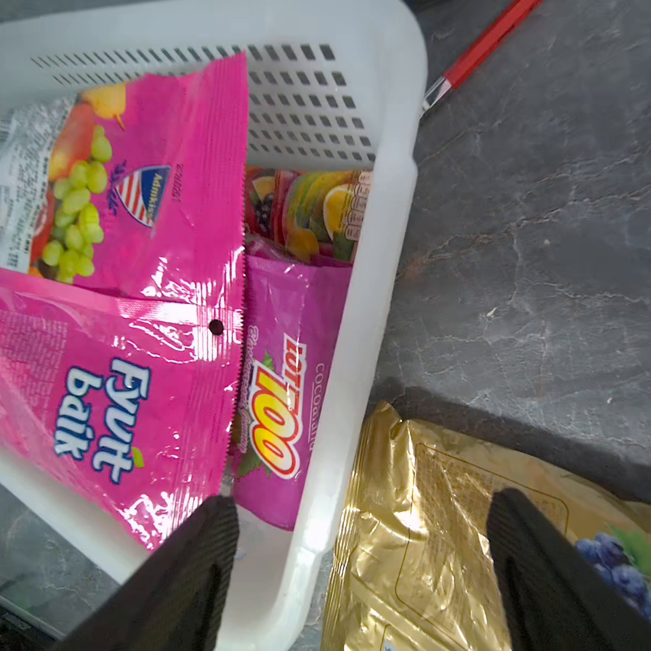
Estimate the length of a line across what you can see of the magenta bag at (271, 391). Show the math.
True size: about 12.6 cm
Opposite edges: (246, 508), (299, 262)
Size in pixels = sqrt((299 - 246)^2 + (508 - 262)^2) = 252 px
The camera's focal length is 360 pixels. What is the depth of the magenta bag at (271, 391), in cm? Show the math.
Distance from the camera = focal length * true size / size in pixels = 360 * 12.6 / 252 = 18.0 cm
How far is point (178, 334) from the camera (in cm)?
17.4
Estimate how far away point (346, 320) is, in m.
0.146
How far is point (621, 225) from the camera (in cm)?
19.6
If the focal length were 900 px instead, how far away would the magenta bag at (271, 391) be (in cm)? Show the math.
Distance from the camera = focal length * true size / size in pixels = 900 * 12.6 / 252 = 45.0 cm
